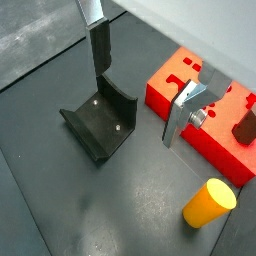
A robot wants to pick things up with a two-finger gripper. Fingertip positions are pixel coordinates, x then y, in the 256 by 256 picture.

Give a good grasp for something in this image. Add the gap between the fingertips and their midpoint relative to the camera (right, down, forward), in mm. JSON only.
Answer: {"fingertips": [[203, 172], [217, 238]], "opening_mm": 65, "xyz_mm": [114, 76, 209]}

